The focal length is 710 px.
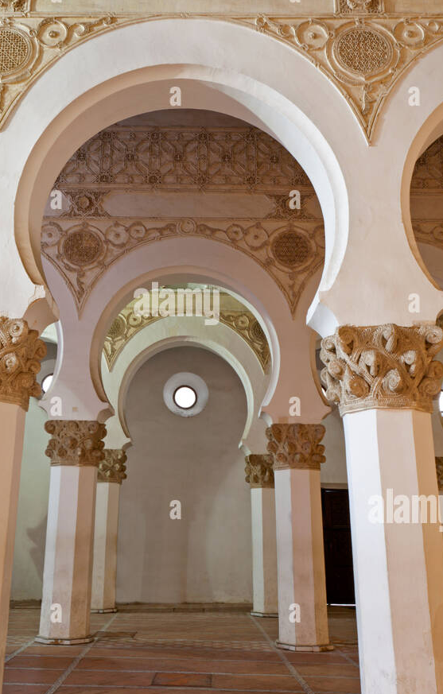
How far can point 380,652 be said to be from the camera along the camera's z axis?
386cm

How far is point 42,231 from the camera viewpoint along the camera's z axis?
8094 mm

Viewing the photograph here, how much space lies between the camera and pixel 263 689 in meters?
5.60

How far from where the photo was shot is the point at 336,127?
4.69 m

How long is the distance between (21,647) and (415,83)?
20.7ft

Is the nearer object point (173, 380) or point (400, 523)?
point (400, 523)

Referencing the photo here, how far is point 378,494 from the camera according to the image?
4.03 metres

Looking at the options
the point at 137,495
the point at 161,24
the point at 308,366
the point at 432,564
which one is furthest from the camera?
the point at 137,495

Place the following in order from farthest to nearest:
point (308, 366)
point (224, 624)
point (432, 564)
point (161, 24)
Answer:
point (224, 624)
point (308, 366)
point (161, 24)
point (432, 564)

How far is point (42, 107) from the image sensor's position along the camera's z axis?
4575mm

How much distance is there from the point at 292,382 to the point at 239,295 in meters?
1.22

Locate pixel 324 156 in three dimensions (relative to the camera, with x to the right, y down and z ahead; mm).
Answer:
(665, -1245, 4701)

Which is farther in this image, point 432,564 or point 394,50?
point 394,50

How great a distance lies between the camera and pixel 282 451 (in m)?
7.71

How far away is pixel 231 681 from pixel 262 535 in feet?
14.2

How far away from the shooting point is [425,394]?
425cm

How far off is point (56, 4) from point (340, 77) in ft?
6.57

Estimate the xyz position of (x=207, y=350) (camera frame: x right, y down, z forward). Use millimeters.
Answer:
(-275, 60, 14137)

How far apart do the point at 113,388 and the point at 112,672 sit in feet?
16.8

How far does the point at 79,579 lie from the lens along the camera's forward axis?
7.28 metres

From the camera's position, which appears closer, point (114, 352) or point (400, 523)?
point (400, 523)

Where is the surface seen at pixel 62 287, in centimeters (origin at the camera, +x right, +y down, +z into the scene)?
(-175, -66, 777)

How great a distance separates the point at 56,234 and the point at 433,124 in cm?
455
